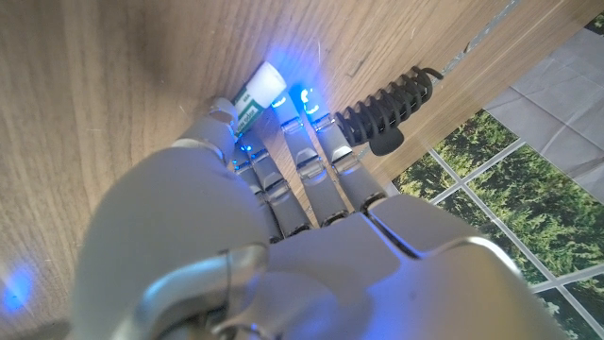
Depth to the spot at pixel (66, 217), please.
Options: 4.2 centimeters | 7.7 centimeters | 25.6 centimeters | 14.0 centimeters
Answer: 14.0 centimeters
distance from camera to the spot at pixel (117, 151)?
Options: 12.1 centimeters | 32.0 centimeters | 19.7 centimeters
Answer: 12.1 centimeters
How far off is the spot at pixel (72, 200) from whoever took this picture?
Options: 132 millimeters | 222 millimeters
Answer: 132 millimeters
